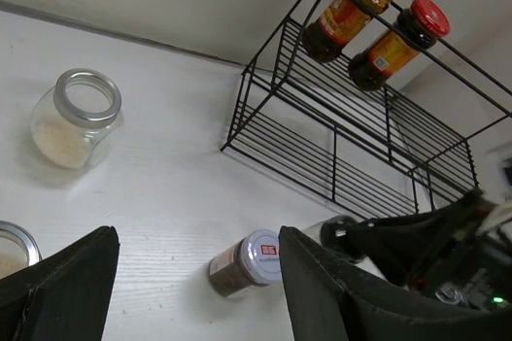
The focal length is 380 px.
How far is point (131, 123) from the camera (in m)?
0.54
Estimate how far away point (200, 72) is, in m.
0.66
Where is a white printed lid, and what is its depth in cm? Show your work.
Location: (260, 247)
Edge pixels: (258, 231), (262, 284)
Apparent span = sqrt((262 - 258)^2 + (284 - 231)^2) = 53 px
True span: about 5.9 cm
Distance from the camera = focal length * true span / apparent span = 380 * 5.9 / 53 = 42.3 cm
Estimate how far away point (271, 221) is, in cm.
58.0
